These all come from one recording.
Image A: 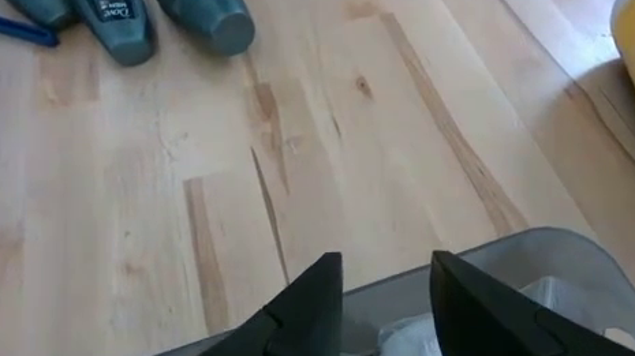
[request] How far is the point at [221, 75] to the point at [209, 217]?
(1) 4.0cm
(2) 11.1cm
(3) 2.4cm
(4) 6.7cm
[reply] (2) 11.1cm
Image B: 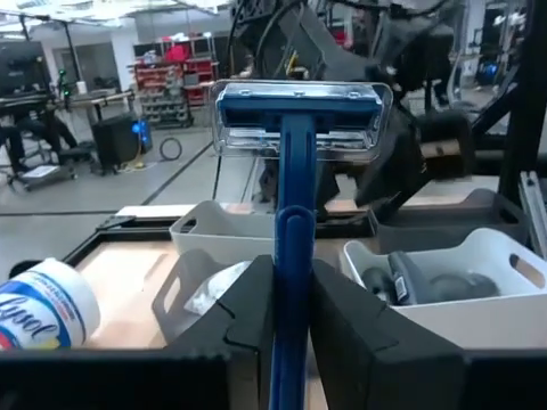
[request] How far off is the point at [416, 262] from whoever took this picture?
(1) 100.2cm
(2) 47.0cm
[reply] (2) 47.0cm
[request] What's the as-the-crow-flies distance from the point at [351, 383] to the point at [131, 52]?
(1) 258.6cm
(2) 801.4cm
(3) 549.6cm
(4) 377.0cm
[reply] (3) 549.6cm
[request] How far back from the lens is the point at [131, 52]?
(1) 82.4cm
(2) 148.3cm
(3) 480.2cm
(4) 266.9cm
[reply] (3) 480.2cm
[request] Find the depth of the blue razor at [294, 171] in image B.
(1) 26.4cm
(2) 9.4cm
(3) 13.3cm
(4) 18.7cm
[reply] (2) 9.4cm
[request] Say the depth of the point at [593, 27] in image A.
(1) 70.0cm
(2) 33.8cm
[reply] (2) 33.8cm
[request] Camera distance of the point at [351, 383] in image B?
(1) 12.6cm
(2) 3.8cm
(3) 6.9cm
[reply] (3) 6.9cm
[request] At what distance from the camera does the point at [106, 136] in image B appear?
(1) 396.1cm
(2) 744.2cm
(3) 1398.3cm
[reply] (1) 396.1cm
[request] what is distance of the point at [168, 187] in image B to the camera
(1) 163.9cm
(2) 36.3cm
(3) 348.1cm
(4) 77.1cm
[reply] (3) 348.1cm
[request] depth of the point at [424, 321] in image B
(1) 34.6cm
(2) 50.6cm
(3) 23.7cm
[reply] (1) 34.6cm
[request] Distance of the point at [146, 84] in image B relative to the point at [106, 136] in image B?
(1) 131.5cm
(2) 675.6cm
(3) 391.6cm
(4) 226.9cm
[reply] (1) 131.5cm
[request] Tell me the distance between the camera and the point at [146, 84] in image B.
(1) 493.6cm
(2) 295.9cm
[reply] (1) 493.6cm
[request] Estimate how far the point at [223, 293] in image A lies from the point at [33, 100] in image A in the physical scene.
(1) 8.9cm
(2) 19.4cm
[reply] (2) 19.4cm
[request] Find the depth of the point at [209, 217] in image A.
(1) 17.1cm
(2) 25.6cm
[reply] (2) 25.6cm
